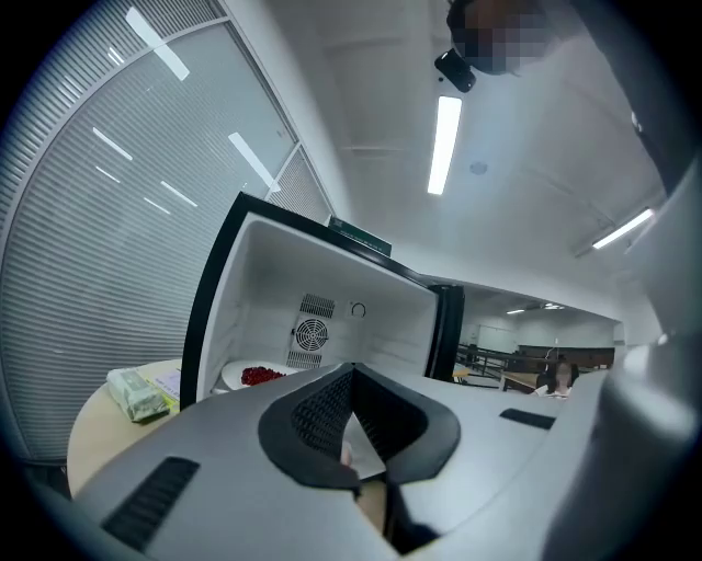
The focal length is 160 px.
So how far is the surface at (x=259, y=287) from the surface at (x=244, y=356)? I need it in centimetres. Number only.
16.3
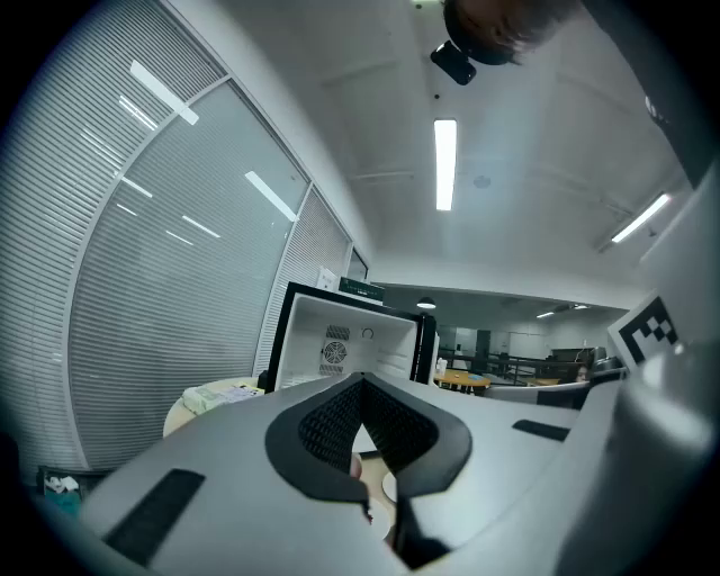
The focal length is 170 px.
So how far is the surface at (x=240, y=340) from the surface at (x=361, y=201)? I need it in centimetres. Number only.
246.4
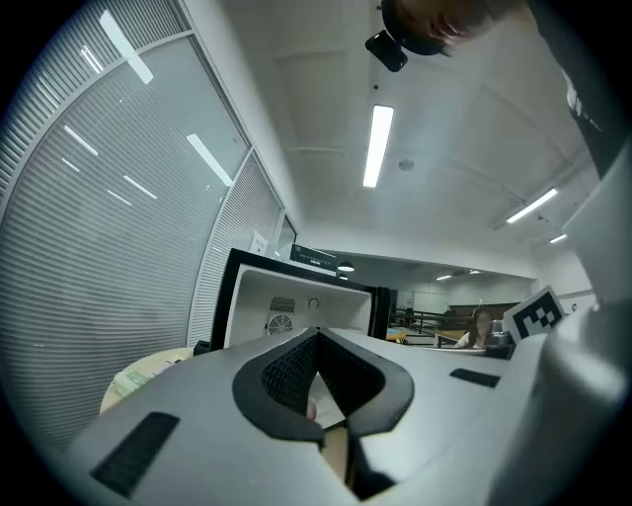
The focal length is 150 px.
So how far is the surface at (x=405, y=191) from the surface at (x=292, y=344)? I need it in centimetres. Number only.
310.8
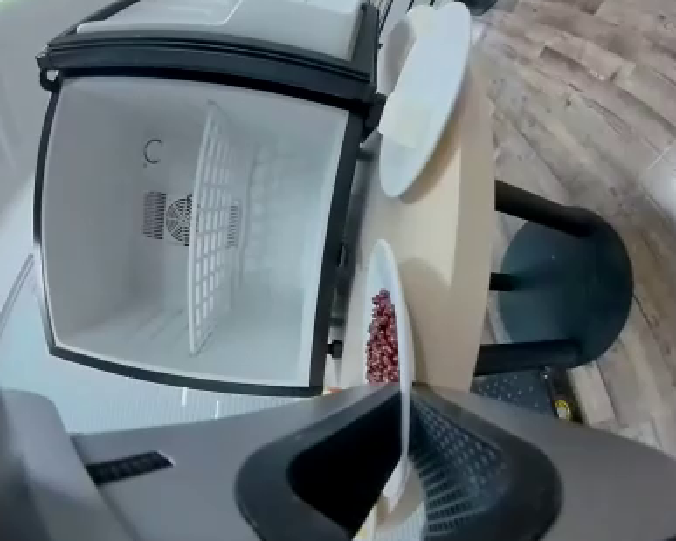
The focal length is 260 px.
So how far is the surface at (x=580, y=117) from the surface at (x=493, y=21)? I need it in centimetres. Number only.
108.0
